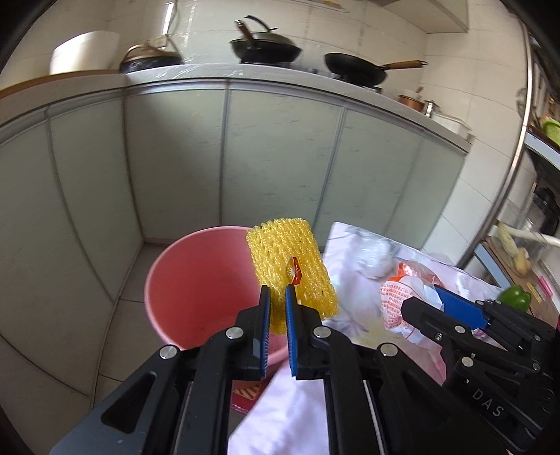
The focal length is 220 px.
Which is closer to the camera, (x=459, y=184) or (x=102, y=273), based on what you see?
(x=102, y=273)

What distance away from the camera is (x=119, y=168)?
0.576m

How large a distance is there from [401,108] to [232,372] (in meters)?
0.898

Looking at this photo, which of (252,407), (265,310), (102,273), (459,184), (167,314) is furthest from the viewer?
(459,184)

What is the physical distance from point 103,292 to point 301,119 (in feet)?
2.875

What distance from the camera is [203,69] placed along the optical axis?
47.9 centimetres

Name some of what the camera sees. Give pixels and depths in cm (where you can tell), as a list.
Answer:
- green pepper [515, 298]
- pink bucket [182, 280]: 30.9 cm
- pale tablecloth [344, 283]: 28.6 cm
- crumpled plastic bag [403, 298]: 13.3 cm
- yellow foam fruit net [292, 261]

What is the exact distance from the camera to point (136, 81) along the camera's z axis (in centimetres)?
44.4

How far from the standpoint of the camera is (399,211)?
3.059 ft

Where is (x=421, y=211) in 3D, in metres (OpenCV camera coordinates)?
(0.748, -0.140, 0.948)

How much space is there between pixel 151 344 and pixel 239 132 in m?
0.762

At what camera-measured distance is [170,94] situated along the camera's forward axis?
51.7 cm

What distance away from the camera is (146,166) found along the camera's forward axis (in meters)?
0.657

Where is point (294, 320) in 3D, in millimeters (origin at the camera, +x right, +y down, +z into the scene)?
(7, 35, 87)

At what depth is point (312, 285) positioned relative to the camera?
0.454ft

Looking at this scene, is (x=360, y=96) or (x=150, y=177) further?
(x=150, y=177)

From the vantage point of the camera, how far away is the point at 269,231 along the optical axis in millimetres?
149

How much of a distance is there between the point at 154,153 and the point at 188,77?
0.963ft
